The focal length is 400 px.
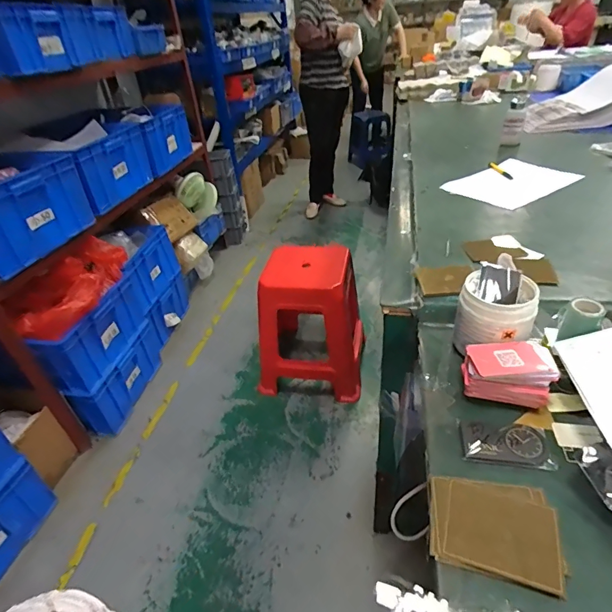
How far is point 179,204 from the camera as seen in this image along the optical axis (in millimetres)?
2051

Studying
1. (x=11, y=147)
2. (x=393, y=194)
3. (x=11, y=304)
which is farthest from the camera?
(x=11, y=147)

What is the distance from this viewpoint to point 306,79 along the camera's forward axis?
2.40 m

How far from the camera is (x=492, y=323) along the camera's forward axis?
499 millimetres

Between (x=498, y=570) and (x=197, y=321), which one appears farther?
(x=197, y=321)

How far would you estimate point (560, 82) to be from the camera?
5.791ft

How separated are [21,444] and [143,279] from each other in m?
0.71

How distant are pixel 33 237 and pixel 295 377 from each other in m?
0.97

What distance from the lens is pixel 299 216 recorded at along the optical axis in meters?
2.89

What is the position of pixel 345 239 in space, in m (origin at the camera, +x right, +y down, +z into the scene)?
(0.238, -0.404, 2.421)

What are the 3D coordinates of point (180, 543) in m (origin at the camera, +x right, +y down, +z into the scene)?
(-0.359, 0.676, 1.133)

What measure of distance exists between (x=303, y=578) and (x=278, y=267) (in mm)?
909

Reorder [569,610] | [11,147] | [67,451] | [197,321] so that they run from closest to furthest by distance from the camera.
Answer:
1. [569,610]
2. [67,451]
3. [11,147]
4. [197,321]

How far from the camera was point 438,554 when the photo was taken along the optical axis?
364 mm

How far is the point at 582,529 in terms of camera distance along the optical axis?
37.3cm

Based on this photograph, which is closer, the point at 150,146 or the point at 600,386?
the point at 600,386

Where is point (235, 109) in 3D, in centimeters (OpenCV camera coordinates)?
(-45.4, -126.6, 256.0)

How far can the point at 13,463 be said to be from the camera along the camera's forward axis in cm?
105.1

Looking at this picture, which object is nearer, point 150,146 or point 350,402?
point 350,402

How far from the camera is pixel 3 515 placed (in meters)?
1.06

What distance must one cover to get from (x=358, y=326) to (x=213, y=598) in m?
0.96

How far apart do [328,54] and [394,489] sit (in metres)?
2.30

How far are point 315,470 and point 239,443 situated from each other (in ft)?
0.92
